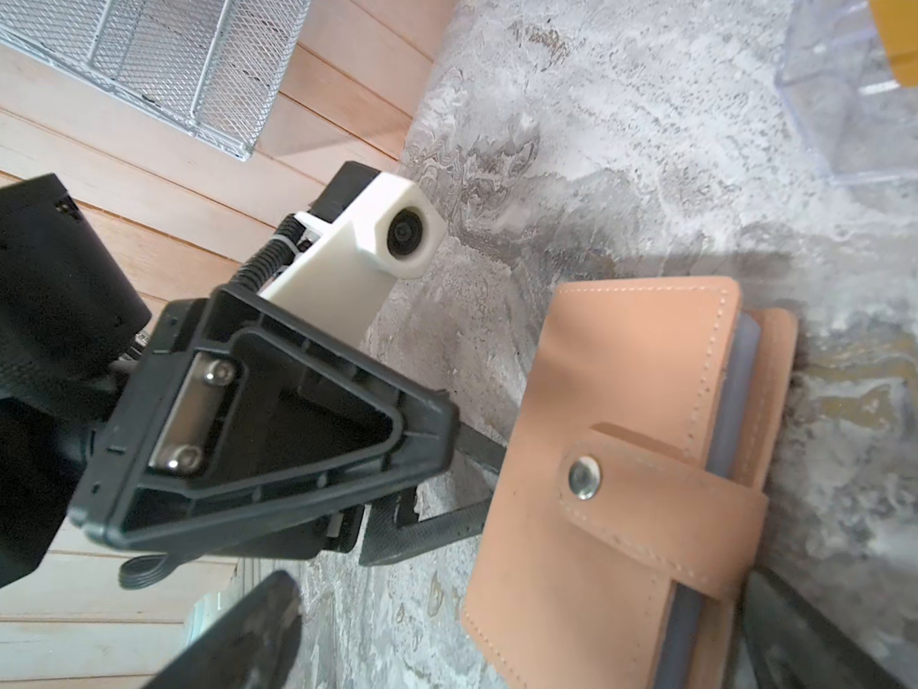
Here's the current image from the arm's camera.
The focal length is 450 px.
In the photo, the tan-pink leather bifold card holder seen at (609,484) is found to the right of the gripper.
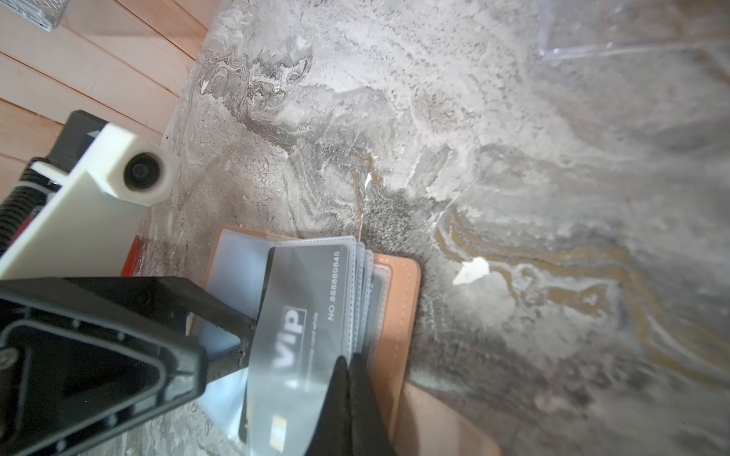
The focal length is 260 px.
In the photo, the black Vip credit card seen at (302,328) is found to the left of the gripper.
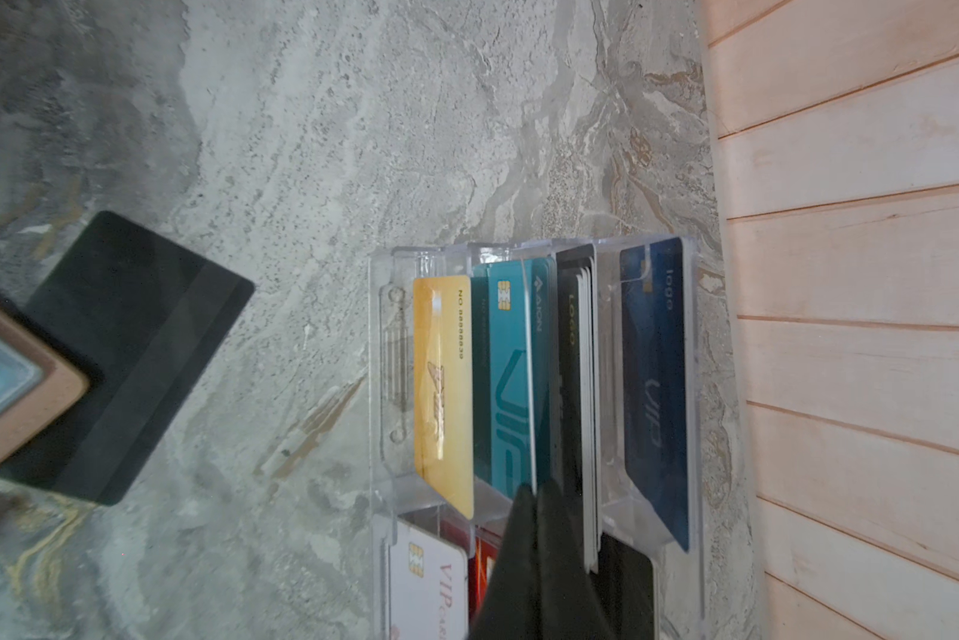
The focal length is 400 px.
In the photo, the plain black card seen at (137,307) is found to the left of the gripper.
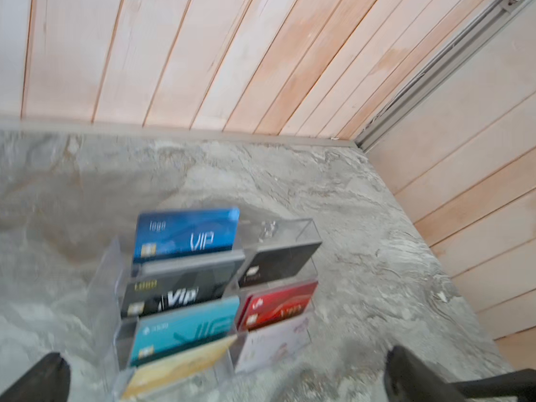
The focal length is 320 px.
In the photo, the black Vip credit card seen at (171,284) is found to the left of the gripper.
